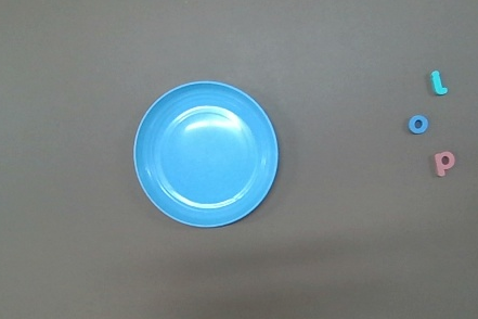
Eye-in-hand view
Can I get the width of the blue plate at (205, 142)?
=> 7.7 in
